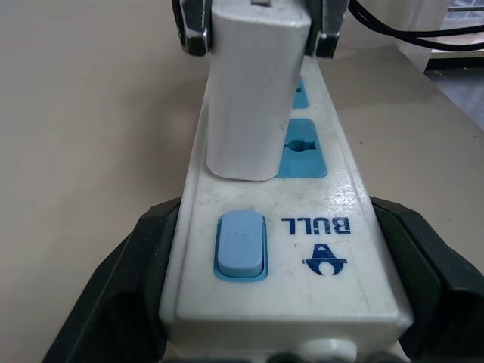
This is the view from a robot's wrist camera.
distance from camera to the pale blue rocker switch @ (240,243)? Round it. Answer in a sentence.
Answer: The depth is 7 centimetres.
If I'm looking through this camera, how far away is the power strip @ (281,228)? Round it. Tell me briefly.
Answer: Depth: 8 centimetres.
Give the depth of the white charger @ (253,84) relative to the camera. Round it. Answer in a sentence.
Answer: The depth is 7 centimetres.
